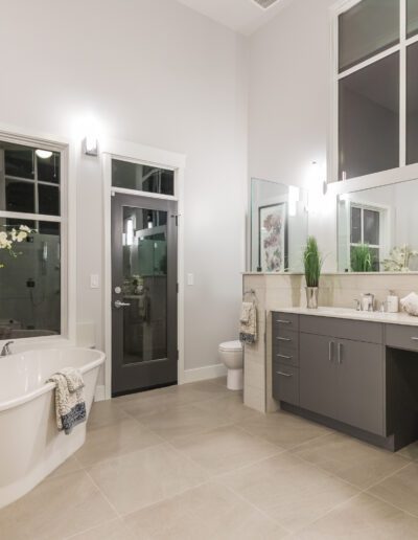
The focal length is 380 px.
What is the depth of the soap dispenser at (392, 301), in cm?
302.7
